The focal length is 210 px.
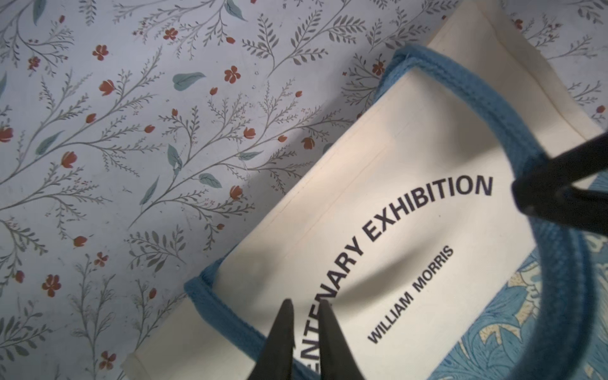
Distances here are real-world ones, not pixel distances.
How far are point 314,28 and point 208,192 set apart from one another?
18.3 centimetres

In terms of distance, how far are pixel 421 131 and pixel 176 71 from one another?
230mm

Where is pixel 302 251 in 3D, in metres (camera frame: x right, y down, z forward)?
(-0.001, 0.030, 0.108)

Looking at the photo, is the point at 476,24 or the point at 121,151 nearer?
the point at 476,24

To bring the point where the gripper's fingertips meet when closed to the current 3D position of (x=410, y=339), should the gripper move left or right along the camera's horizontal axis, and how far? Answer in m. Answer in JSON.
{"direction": "right", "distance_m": 0.063}

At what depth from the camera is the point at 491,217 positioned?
0.127 meters

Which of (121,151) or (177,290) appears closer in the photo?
(177,290)

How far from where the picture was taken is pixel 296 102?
203 millimetres

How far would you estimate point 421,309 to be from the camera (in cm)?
12.6

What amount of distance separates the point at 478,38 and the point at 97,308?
336 millimetres

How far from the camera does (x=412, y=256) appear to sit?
0.122 meters

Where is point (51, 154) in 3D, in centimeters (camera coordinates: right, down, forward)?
(-24.3, -3.1, 20.5)

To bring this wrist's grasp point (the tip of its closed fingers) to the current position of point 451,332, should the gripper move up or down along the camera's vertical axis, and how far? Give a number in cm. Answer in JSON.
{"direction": "down", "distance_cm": 3.4}

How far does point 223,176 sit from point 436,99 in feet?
0.555

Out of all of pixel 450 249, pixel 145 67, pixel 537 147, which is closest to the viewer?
pixel 537 147

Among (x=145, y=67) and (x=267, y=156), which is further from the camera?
(x=145, y=67)

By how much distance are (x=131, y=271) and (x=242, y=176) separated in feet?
0.400

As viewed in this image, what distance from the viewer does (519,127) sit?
3.42 inches

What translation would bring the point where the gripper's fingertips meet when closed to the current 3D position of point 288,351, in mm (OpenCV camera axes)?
(-5, -2, -28)

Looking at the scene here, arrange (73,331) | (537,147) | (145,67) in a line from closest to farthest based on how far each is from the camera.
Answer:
(537,147), (73,331), (145,67)

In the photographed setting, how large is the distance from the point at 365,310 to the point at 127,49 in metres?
0.310

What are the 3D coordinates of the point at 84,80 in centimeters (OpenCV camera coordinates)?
(-22.4, -10.4, 21.6)

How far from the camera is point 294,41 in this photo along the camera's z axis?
213 millimetres

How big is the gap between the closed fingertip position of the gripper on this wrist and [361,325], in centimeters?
4.2

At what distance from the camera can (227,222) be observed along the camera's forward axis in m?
0.188

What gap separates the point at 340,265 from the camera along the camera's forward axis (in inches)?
4.42

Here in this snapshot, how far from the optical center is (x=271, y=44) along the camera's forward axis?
214 millimetres
